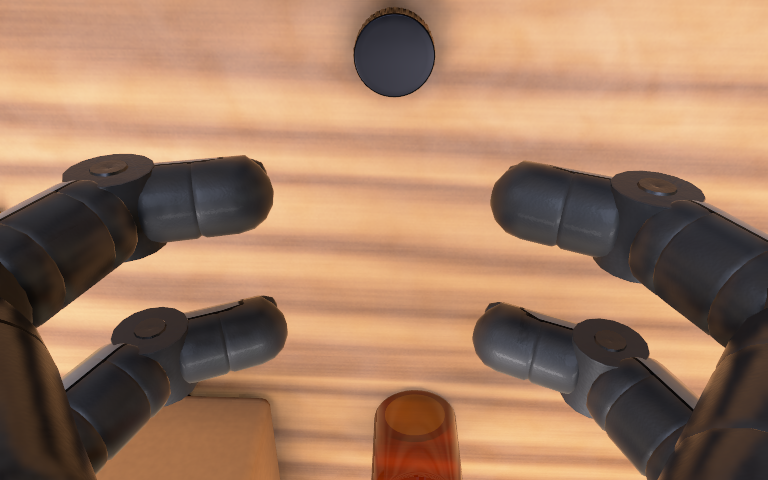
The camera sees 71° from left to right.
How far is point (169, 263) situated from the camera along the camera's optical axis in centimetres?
36.7

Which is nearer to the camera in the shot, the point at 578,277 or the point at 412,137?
the point at 412,137

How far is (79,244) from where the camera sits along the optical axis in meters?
0.087

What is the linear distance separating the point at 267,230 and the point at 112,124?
4.32 inches

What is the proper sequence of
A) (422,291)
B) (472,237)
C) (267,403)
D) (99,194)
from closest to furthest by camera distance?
(99,194) → (472,237) → (422,291) → (267,403)

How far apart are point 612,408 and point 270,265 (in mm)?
287

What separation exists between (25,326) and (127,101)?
277 millimetres

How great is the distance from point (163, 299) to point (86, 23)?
185mm

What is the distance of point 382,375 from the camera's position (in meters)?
0.417

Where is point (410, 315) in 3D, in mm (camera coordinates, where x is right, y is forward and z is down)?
(19, 385, 54)

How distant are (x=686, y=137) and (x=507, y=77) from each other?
113 mm

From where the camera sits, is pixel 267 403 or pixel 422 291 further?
pixel 267 403

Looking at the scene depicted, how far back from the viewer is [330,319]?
0.389 m

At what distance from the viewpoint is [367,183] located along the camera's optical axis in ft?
1.088

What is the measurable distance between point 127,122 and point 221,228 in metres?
0.249

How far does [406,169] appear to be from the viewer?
326mm

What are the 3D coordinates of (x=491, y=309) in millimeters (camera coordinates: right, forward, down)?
(26, 129, 17)

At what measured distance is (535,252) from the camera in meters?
0.355

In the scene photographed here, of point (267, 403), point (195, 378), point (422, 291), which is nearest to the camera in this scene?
point (195, 378)

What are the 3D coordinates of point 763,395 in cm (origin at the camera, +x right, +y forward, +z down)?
(3.9, 5.5, 1.6)

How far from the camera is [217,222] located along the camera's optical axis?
0.104 meters

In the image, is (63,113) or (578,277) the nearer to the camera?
(63,113)

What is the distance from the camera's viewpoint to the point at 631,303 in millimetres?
375
